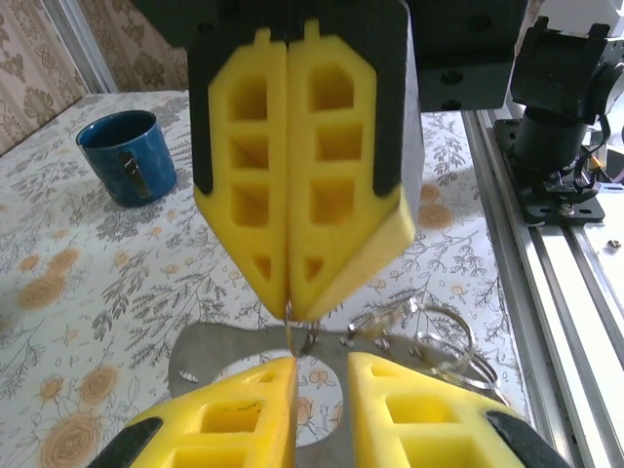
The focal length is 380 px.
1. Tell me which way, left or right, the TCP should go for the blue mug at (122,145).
left
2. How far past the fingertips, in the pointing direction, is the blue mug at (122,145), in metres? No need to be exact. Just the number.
0.33
